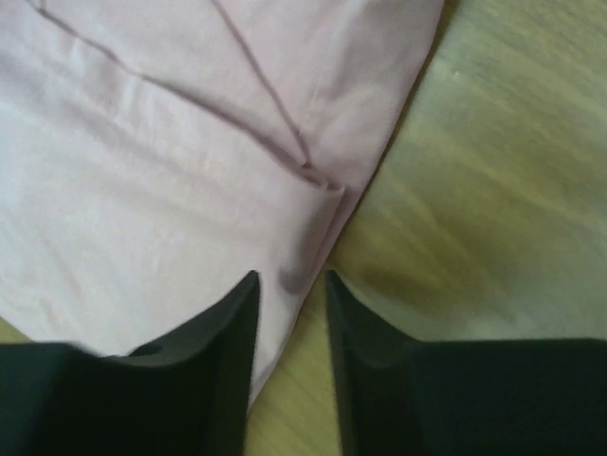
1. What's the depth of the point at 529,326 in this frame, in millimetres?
138 mm
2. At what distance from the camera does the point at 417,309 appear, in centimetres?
15.7 cm
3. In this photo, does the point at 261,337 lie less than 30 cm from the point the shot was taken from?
yes
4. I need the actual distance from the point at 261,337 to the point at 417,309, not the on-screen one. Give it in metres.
0.082 m
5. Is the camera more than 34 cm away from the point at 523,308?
no
